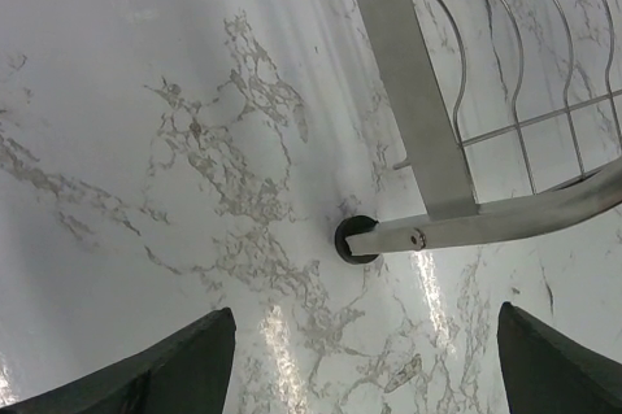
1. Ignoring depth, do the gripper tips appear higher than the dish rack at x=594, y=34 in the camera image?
No.
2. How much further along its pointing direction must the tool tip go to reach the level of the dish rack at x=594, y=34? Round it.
Approximately 10 inches.
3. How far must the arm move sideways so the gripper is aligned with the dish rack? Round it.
6 inches to the right.
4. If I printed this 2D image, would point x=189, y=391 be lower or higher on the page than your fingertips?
Lower.
